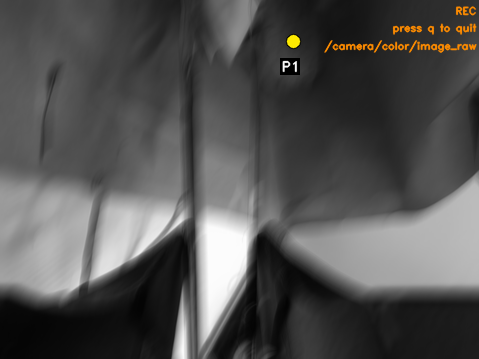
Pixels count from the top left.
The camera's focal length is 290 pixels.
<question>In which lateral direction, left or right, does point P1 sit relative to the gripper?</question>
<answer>right</answer>
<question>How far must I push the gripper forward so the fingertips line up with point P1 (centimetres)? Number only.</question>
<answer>22.3</answer>
